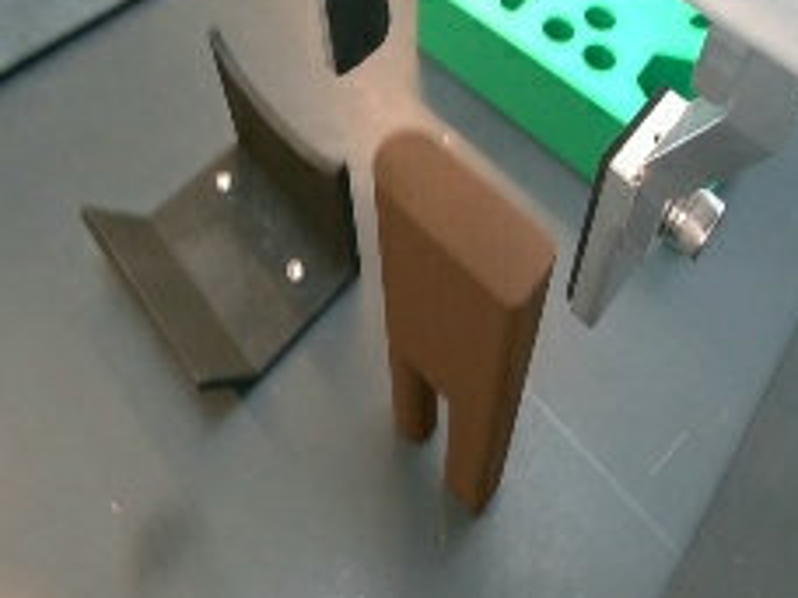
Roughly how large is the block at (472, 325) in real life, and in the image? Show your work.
Actual span ≈ 13.7 cm
Edge pixels: (459, 155), (487, 500)
Span in pixels = √((487 − 459)² + (500 − 155)²) = 346 px
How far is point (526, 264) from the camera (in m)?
0.158
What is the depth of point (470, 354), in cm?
18.2
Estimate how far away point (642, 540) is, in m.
0.269
